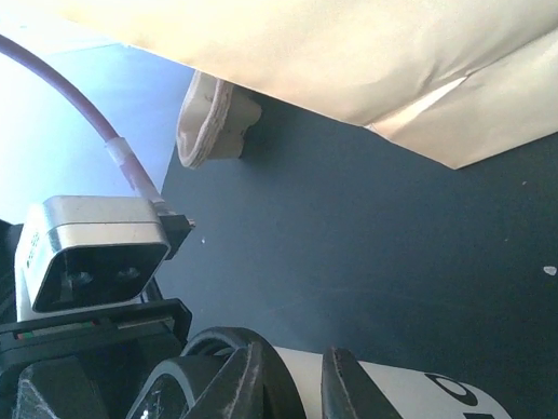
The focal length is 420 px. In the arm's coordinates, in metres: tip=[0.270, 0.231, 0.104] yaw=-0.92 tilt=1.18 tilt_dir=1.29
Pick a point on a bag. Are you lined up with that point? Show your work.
Bag: pixel (372, 38)
Spot straight below the gripper: (296, 369)
Error right in the picture ≈ 0.028 m
Error up in the picture ≈ 0.078 m
Picture right, in the arm's axes = (cos(yaw), sin(yaw)) = (cos(-0.92), sin(-0.92)) = (0.606, -0.796)
Picture up, in the arm's axes = (-sin(yaw), cos(yaw)) = (0.796, 0.606)
Move = error right × picture right + error up × picture up = 0.028 × (0.606, -0.796) + 0.078 × (0.796, 0.606) = (0.079, 0.025) m
Goal = tip + move = (0.270, 0.231) + (0.079, 0.025) = (0.349, 0.256) m
Length of the move = √(0.079² + 0.025²) = 0.083 m
Lined up (within 0.02 m)? 0.083 ≥ 0.02, so no
